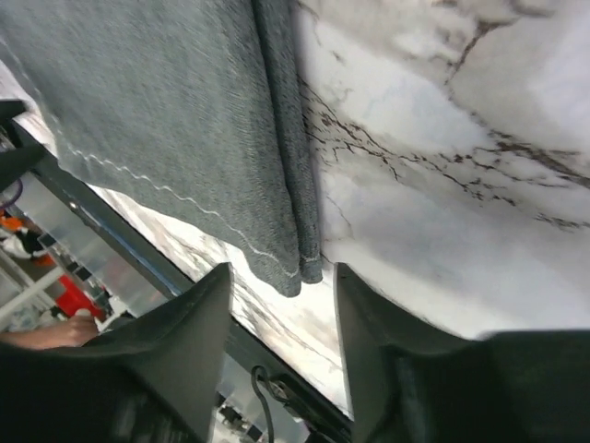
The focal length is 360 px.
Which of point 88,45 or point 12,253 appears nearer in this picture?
point 88,45

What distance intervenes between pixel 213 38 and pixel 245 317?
0.261m

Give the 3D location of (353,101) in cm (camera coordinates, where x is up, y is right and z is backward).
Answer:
(3.8, 1.7, -11.3)

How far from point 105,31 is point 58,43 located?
0.182 ft

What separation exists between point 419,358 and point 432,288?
0.110 meters

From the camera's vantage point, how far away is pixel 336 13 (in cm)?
9.8

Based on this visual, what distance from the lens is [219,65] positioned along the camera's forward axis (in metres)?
0.120

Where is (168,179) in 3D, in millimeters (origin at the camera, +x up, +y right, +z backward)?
(26, -77, -214)

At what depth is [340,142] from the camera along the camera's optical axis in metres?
0.127

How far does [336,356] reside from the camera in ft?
0.850

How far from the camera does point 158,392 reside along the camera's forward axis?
7.0 cm

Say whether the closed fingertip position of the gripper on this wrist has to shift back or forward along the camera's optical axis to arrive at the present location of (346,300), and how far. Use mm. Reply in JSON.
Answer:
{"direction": "back", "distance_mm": 37}

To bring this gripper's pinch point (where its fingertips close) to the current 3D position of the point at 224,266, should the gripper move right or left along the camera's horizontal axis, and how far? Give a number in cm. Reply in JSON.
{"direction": "left", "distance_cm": 2.3}

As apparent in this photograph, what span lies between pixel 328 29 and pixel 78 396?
0.337 feet

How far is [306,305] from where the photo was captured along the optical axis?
23.3cm

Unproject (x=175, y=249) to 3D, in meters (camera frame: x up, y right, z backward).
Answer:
(-0.024, -0.110, -0.327)

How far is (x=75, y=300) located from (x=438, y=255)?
1.161m

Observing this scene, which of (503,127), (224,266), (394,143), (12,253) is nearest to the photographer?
(503,127)

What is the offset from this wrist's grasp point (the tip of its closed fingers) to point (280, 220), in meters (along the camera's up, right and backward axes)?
(0.021, -0.001, 0.002)

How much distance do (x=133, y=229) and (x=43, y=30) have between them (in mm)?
218

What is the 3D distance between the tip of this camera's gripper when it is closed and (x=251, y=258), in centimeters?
4.7

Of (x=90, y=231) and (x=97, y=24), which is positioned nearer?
(x=97, y=24)

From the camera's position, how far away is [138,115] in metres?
0.195

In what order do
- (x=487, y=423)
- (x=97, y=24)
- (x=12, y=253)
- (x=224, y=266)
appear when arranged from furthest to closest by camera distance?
(x=12, y=253)
(x=97, y=24)
(x=224, y=266)
(x=487, y=423)

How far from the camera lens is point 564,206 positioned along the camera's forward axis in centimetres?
9.4

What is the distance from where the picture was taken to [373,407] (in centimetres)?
7.4

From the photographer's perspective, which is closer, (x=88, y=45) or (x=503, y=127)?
(x=503, y=127)
